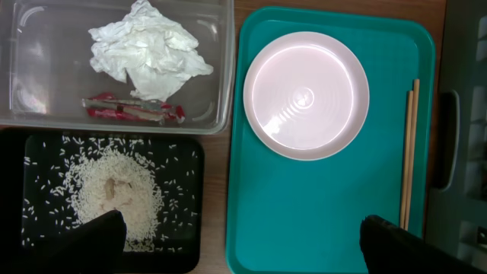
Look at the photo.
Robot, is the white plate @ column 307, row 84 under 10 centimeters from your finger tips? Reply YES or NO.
NO.

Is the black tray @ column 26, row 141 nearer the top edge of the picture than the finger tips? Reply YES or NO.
YES.

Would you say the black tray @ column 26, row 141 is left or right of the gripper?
left

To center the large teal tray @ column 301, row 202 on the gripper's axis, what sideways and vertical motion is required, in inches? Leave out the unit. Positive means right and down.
[3.5, 7.3]

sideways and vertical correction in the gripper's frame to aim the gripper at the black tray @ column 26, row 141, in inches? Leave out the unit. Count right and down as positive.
[-12.2, 3.4]

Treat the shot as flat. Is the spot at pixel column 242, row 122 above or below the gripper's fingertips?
Above.

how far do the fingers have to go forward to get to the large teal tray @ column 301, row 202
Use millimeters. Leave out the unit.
228

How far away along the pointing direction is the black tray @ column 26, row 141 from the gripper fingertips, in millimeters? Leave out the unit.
239

